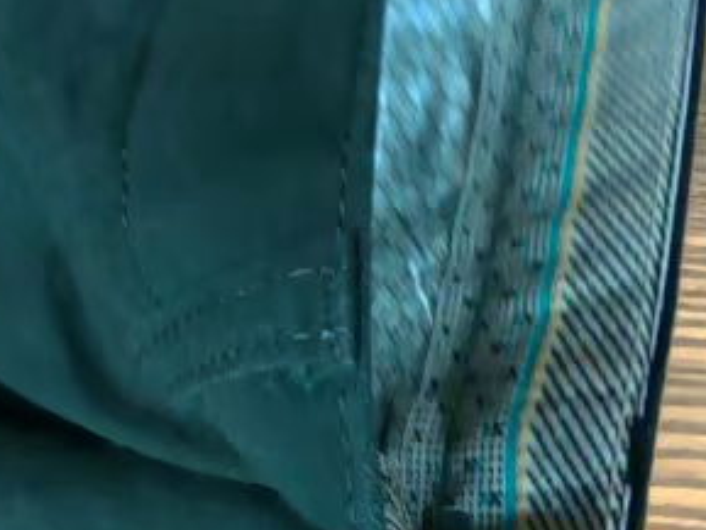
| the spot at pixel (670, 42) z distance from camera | 171 millimeters |
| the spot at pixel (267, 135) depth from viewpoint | 208 millimeters |
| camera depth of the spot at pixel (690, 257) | 194 millimeters |
